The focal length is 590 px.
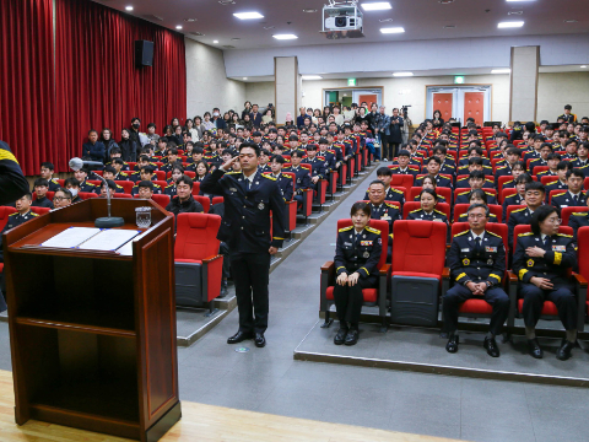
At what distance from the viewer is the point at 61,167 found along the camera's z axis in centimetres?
982

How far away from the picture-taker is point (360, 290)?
4.17 m

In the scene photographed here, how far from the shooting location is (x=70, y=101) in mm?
9936

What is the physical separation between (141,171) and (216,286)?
2700 mm

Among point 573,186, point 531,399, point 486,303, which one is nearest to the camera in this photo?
point 531,399

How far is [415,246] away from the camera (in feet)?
14.7

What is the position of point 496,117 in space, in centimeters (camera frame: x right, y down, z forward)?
(616, -318, 1864)

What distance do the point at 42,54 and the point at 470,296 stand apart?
7921 mm

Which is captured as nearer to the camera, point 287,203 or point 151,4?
point 287,203

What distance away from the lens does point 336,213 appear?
338 inches

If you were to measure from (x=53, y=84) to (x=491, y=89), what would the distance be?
44.3ft

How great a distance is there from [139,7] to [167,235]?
9996mm

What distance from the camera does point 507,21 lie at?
1365 cm

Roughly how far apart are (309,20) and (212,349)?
1038 centimetres

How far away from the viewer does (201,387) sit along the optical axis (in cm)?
342

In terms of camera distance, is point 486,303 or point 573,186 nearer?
point 486,303

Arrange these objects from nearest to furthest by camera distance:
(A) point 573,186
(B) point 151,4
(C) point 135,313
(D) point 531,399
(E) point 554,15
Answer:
1. (C) point 135,313
2. (D) point 531,399
3. (A) point 573,186
4. (B) point 151,4
5. (E) point 554,15

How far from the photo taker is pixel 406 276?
424cm

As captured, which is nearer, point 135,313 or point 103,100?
point 135,313

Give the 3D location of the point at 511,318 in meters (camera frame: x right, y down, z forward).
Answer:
(1.46, 0.66, 4.09)

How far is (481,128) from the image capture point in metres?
16.1

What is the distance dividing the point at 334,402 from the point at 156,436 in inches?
46.3

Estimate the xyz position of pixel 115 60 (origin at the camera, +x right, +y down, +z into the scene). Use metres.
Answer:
(-3.54, -3.17, 11.37)
